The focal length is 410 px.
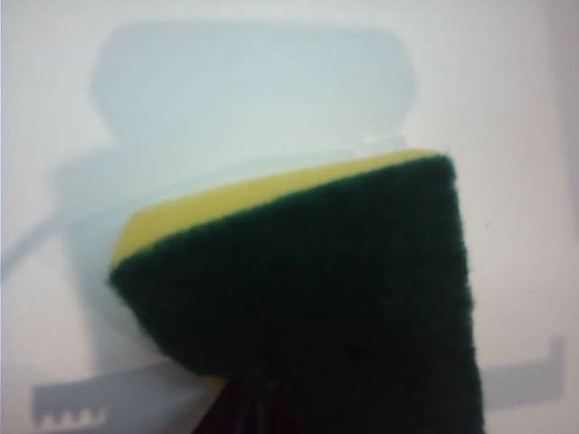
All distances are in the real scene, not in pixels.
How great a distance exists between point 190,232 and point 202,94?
39mm

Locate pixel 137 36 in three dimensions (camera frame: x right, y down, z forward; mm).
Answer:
(-38, -43, 98)

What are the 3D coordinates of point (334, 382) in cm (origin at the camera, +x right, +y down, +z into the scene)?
(0.8, 3.6, 9.1)

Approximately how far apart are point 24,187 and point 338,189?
0.232 feet

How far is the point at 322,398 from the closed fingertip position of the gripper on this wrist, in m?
0.015

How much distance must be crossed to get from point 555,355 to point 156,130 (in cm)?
13.4

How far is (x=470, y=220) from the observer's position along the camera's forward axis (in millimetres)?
119

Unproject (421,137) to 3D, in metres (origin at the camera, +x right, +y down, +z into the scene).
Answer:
(0.035, -0.022, 0.115)

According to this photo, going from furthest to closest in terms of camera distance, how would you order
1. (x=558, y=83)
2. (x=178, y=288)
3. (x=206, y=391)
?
(x=558, y=83) > (x=206, y=391) > (x=178, y=288)

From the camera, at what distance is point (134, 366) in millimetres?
100

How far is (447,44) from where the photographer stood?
0.382 ft

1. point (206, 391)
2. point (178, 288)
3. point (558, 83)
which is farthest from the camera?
point (558, 83)

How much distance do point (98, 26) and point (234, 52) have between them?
0.032m

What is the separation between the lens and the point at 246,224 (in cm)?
8.2

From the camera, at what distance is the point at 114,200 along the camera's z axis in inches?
3.84

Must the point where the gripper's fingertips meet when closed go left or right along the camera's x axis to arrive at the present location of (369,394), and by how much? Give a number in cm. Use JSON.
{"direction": "right", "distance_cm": 2.6}

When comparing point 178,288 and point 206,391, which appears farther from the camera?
point 206,391

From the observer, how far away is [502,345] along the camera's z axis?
0.123 meters

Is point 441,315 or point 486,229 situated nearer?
point 441,315

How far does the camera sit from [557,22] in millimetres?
124

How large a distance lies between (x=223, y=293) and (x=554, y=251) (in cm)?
10.3

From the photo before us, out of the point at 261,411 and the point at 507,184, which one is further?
the point at 507,184

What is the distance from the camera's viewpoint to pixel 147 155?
0.099m

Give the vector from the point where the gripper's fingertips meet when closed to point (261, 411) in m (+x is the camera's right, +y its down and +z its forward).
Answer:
(0.002, 0.001, -0.012)

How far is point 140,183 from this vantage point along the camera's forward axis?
99mm

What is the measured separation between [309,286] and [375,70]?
6.3 cm
